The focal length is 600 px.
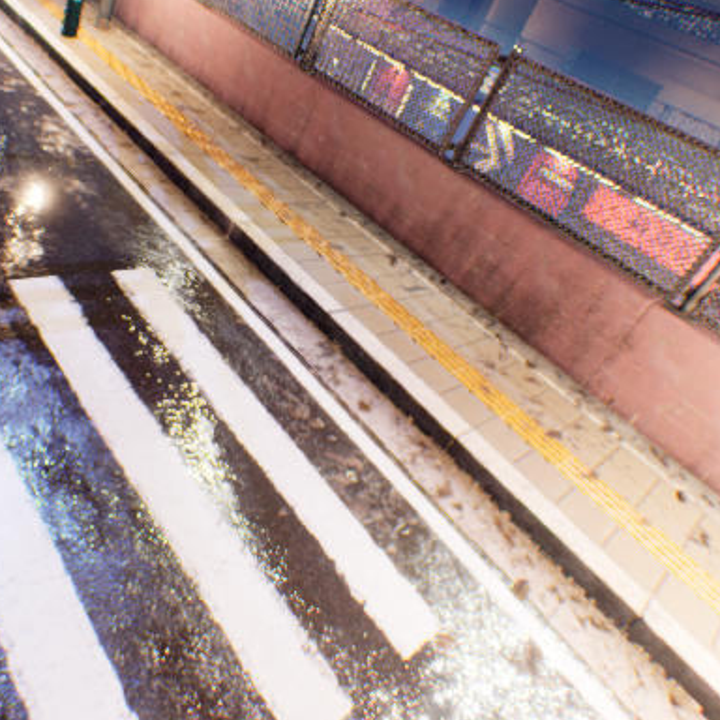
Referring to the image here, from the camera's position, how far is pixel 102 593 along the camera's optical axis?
2.65 meters

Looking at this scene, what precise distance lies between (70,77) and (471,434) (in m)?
6.51

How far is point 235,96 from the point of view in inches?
308

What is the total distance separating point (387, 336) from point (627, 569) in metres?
2.20

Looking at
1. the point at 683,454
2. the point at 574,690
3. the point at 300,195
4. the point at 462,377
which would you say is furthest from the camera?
the point at 300,195

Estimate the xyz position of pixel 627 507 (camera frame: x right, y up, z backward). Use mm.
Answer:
(1834, -981, -4676)

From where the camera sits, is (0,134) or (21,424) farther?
(0,134)

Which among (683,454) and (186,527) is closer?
(186,527)

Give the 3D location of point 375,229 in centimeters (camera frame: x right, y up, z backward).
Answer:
(16, 150, -672)

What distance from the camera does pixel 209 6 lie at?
774cm

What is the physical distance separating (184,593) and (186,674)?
0.33 metres

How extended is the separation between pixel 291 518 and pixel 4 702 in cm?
156

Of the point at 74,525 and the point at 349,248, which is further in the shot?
the point at 349,248

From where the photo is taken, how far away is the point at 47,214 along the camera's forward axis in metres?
4.52

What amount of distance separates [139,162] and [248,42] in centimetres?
283

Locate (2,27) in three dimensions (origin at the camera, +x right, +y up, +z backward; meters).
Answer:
(-5.02, 4.66, -7.33)

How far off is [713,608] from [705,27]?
162 feet

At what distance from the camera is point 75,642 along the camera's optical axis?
97.3 inches

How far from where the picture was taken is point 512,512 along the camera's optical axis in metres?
4.23

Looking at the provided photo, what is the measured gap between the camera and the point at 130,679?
248 centimetres

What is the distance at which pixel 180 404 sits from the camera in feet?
12.1

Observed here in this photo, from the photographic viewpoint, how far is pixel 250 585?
3031 millimetres

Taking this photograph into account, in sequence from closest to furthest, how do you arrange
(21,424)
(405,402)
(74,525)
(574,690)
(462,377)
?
(74,525) → (21,424) → (574,690) → (405,402) → (462,377)
